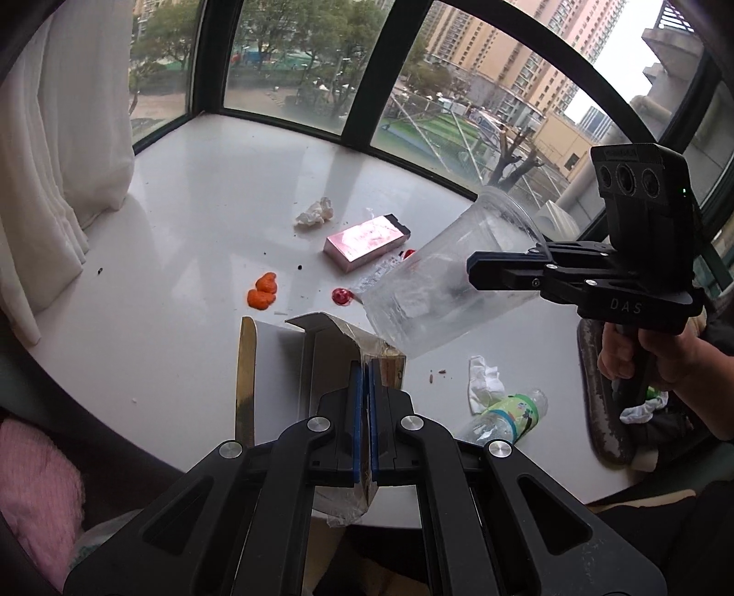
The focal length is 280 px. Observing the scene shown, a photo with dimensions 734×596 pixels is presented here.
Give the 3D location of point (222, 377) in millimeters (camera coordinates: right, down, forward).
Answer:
(-167, 93, 291)

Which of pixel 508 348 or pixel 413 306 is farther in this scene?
pixel 508 348

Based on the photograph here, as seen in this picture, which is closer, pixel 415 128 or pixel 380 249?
pixel 380 249

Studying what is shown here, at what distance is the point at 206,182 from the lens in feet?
1.51

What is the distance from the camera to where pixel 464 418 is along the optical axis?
360 mm

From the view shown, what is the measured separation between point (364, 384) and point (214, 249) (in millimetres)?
378

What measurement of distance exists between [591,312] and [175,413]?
0.37 m

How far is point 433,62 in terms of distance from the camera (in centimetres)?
49.1

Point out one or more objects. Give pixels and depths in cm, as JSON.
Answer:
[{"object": "pink box", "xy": [365, 243], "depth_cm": 45.0}, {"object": "opened carton", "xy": [321, 349], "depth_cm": 11.8}, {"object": "small red wrapper", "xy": [342, 296], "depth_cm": 40.2}, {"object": "curved table", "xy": [193, 220], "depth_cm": 40.1}, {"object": "crumpled tissue", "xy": [315, 213], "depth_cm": 45.9}, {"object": "green-labelled bottle", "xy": [503, 413], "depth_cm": 32.1}]

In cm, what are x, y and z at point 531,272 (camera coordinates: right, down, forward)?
(9.3, -1.4, 13.9)

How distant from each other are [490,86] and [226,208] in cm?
66.9

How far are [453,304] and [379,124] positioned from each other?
0.67 m

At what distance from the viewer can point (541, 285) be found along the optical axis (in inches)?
5.30

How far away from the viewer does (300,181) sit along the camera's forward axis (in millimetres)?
547

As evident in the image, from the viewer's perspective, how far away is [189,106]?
1.845ft

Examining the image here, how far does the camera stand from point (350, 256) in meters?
0.42

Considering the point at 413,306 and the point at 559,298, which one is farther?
the point at 413,306

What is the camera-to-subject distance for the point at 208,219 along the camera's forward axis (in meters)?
0.41
